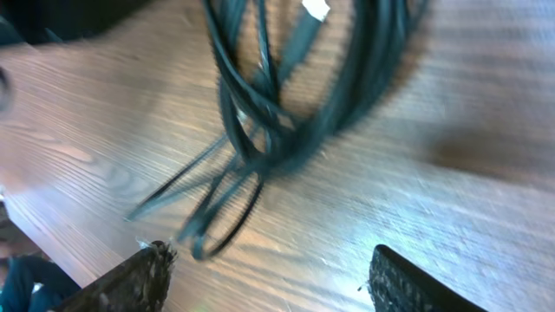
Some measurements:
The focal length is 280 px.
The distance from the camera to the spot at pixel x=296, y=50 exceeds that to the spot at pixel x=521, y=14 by 0.047 m.
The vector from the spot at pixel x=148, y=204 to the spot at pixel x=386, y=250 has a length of 0.228 m.
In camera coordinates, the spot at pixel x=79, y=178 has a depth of 0.333 m.
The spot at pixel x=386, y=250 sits 0.087 m from the camera.
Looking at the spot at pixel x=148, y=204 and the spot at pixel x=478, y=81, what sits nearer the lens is the spot at pixel x=478, y=81.
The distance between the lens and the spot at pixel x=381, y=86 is 0.121 m.
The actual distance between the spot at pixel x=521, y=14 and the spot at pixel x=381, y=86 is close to 0.049 m.
